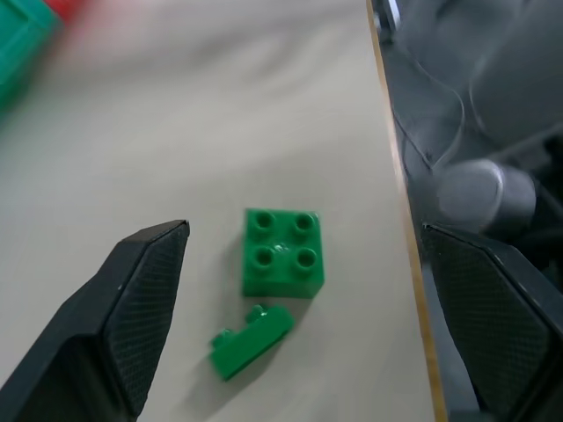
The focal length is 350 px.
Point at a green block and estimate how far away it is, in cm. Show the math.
Position in the image: (282, 265)
Edges: (282, 297), (285, 211)
Span in pixels = sqrt((285 - 282)^2 + (297 - 211)^2) = 86 px
Actual span ≈ 3.5 cm
Distance from the camera = focal length * actual span / span in pixels = 350 * 3.5 / 86 = 14.2 cm
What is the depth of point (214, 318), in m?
0.132
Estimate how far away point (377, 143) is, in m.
0.187
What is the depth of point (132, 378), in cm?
6.5
